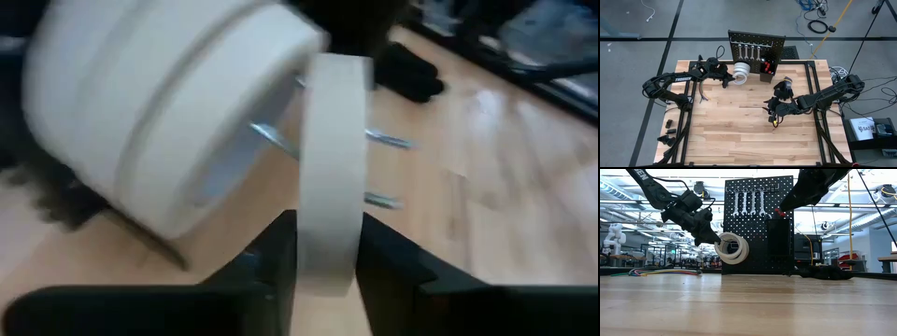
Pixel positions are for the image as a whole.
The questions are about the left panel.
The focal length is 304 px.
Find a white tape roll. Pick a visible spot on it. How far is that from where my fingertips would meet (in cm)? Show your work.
Where the fingertips would meet: pixel (329, 223), depth ≈ 11.0 cm
White tape roll: pixel (329, 159), depth ≈ 8.4 cm
Forward = object depth - fingertip depth = 8.4 - 11.0 = -2.6 cm
Right of the fingertips ≈ -0.2 cm
Down from the fingertips ≈ -2.2 cm
Distance = √(forward² + right² + down²) = √((-2.6)² + (-0.2)² + (-2.2)²) = 3.4 cm
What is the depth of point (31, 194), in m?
0.19
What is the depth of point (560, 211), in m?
0.38
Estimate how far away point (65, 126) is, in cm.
10.2
